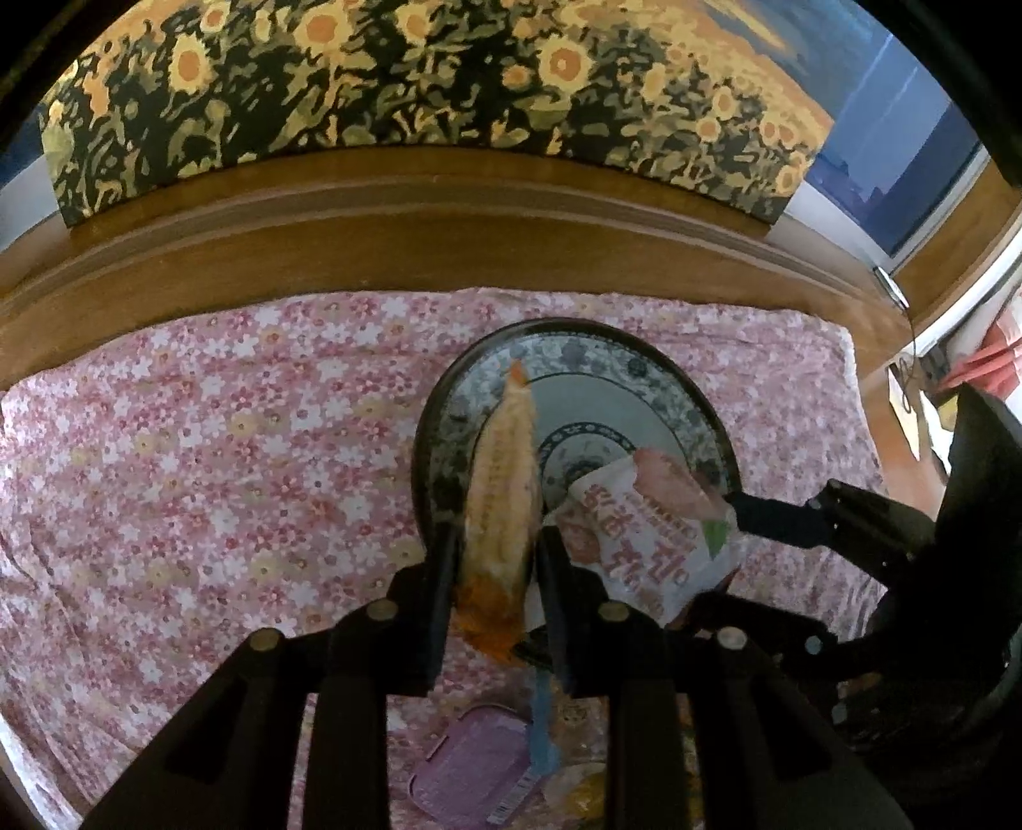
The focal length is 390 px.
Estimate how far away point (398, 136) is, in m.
0.142
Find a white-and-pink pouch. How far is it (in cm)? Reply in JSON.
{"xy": [646, 524], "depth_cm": 14.0}
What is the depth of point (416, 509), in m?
0.146
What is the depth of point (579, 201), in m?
0.163
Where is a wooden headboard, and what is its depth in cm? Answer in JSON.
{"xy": [448, 218], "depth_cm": 15.1}
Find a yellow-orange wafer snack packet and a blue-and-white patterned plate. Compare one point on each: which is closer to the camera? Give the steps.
Yellow-orange wafer snack packet: at (505, 486), depth ≈ 12.5 cm
Blue-and-white patterned plate: at (671, 390), depth ≈ 21.0 cm
Comparison: 12.5 < 21.0
Answer: yellow-orange wafer snack packet
